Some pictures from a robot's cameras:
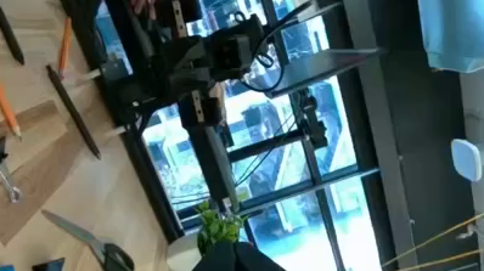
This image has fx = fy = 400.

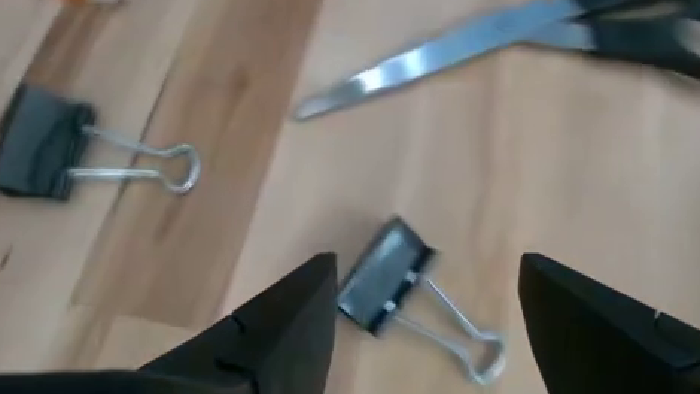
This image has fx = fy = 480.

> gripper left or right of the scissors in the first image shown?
right
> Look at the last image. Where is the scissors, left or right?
right
